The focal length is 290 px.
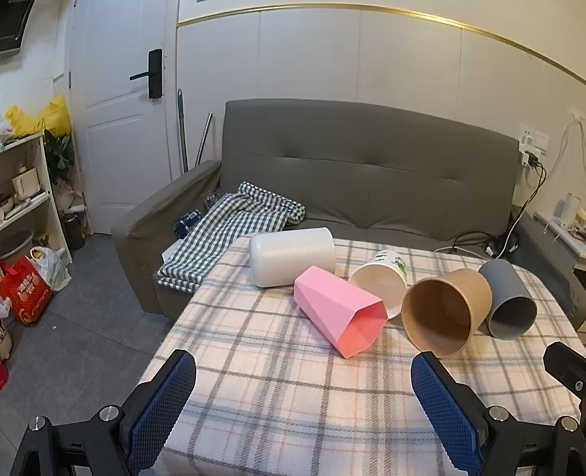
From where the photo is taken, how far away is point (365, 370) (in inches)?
10.01

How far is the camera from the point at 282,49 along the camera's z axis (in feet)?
3.212

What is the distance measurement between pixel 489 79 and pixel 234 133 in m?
1.045

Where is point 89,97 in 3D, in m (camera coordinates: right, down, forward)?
(-1.185, -0.873, 1.231)

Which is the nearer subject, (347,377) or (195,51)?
(347,377)

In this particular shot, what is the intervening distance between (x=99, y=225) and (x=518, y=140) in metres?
2.335

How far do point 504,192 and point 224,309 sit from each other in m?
1.061

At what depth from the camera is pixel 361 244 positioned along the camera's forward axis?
0.488m

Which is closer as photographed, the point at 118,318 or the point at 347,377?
the point at 347,377

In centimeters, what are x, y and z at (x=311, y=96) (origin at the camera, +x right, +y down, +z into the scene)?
(7.0, -56.4, 104.7)

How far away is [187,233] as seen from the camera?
89.1 centimetres

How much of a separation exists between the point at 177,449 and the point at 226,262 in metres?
0.287

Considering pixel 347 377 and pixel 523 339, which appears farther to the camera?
pixel 523 339

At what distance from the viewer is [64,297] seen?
1086 millimetres

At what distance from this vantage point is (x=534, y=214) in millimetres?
971

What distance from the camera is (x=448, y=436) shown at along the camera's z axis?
0.209 ft

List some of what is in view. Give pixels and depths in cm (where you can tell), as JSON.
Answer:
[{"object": "white cup", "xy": [290, 262], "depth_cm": 34.5}, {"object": "brown paper cup", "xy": [446, 309], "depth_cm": 32.2}, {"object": "printed paper cup", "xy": [381, 273], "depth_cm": 30.7}, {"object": "grey sofa", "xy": [360, 174], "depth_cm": 99.7}, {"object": "pink faceted cup", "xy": [337, 309], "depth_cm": 26.1}, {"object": "grey cup", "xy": [506, 299]}]

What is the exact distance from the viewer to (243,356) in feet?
0.883
